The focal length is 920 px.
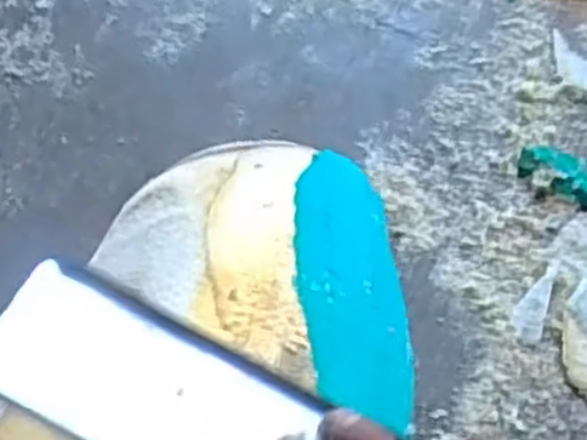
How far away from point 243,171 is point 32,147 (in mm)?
299

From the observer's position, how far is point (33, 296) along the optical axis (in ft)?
1.18

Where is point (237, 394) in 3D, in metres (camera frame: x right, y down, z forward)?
(-0.023, 0.073, 0.376)

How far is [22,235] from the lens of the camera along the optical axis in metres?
0.72

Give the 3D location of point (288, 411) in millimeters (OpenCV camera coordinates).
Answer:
(-2, 81, 380)

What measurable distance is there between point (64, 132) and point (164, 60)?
11.6cm

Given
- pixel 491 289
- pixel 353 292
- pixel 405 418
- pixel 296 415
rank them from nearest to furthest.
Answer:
pixel 296 415, pixel 405 418, pixel 353 292, pixel 491 289

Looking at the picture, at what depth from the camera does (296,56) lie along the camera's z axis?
83.9 centimetres

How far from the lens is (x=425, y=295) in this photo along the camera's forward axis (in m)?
0.71

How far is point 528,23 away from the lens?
857 millimetres

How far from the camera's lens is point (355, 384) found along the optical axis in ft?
1.37

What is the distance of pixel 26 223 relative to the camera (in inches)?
28.86

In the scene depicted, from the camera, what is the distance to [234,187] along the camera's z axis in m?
0.53

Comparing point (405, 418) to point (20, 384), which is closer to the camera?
point (20, 384)

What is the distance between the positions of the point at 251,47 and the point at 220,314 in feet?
1.51

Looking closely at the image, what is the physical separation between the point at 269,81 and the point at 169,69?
0.09m

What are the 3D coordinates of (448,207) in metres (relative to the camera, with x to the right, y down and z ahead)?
(0.125, -0.009, 0.748)

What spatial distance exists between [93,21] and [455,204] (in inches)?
14.77

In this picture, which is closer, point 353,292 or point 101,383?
point 101,383

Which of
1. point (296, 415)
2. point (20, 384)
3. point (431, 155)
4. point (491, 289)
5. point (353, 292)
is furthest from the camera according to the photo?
point (431, 155)

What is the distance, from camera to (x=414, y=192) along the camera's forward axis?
2.480 feet

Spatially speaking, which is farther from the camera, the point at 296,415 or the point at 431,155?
the point at 431,155

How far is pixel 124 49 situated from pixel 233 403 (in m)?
0.54
